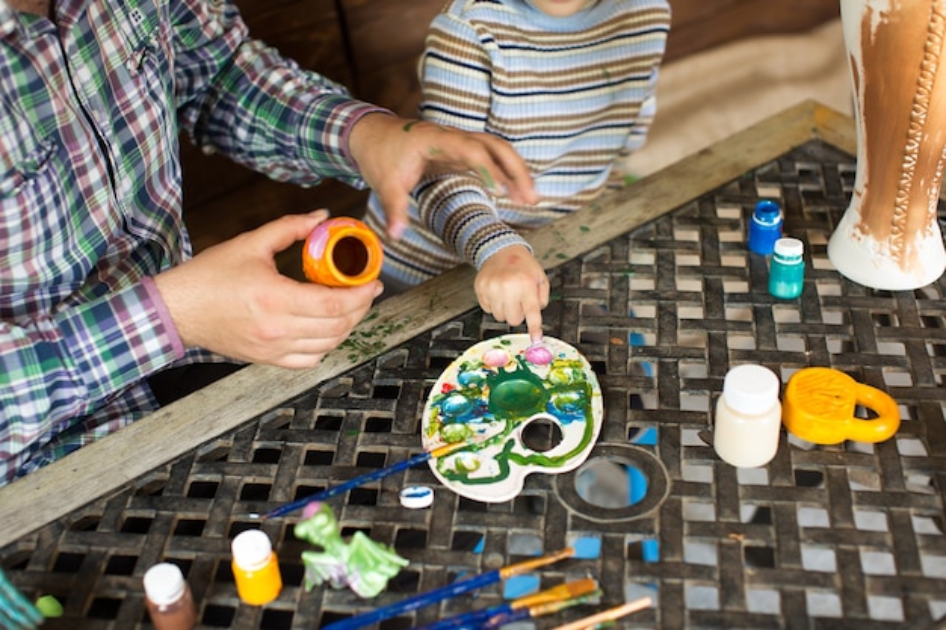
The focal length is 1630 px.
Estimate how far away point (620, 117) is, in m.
1.626
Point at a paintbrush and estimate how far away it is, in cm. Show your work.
Position in the image: (363, 479)
Edge pixels: (250, 517), (469, 441)
Span in the image = √((469 − 250)² + (517 − 441)²) = 232 px
Actual span ≈ 16.4 cm
Depth = focal length × actual span ÷ span in the image = 1630 × 16.4 ÷ 232 = 115.2 cm
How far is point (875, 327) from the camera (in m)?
1.264
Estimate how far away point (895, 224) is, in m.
1.285
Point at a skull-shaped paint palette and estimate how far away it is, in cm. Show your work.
Position in the image: (510, 414)
Edge pixels: (429, 463), (593, 370)
Span in the image = √((593 − 429)² + (463 − 370)²) = 189 px
Actual span ≈ 13.8 cm
Depth = focal length × actual span ÷ span in the image = 1630 × 13.8 ÷ 189 = 119.0 cm
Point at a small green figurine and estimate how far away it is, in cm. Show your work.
Position in the image: (343, 556)
Edge pixels: (295, 526), (387, 580)
Span in the image = √((387 − 295)² + (580 − 526)²) = 107 px
Actual span ≈ 7.1 cm
Depth = focal length × actual span ÷ span in the image = 1630 × 7.1 ÷ 107 = 108.2 cm
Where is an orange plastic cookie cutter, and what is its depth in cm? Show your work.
Position in the image: (836, 408)
Edge pixels: (785, 398), (899, 420)
Span in the image = √((899 − 785)² + (420 − 398)²) = 116 px
Actual span ≈ 8.4 cm
Depth = focal length × actual span ÷ span in the image = 1630 × 8.4 ÷ 116 = 118.0 cm
